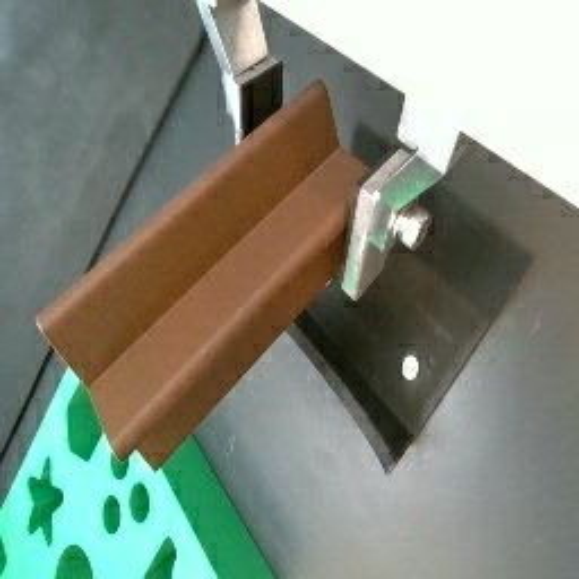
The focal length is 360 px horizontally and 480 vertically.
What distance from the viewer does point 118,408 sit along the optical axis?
112 millimetres

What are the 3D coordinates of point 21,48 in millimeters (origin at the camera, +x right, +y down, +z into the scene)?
(-242, -169, 325)

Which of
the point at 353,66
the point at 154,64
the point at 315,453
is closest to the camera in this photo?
the point at 315,453

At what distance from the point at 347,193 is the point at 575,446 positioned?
0.172 metres

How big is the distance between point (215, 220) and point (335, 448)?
6.71 inches

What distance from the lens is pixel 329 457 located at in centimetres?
25.3

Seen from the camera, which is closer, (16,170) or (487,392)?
(487,392)

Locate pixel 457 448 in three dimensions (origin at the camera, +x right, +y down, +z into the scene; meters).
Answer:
(0.108, 0.073, 0.217)

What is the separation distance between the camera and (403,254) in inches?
9.40

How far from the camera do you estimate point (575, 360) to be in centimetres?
19.6

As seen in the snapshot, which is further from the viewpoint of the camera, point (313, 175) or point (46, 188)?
point (46, 188)

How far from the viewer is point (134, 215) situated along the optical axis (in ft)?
1.235

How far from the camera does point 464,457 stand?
0.705 feet

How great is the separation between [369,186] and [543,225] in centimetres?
16.3

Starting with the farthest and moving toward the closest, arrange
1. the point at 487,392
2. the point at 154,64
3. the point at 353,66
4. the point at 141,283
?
the point at 154,64 → the point at 353,66 → the point at 487,392 → the point at 141,283

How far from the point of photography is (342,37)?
8.6 cm

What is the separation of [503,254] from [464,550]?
133 millimetres

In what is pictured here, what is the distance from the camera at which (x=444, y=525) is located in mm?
216

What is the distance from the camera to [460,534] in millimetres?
211

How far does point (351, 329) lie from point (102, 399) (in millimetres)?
172

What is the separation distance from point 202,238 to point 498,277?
163 millimetres

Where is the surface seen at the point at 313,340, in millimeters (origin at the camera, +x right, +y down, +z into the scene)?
(19, 22, 215)

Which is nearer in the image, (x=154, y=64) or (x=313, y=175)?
(x=313, y=175)
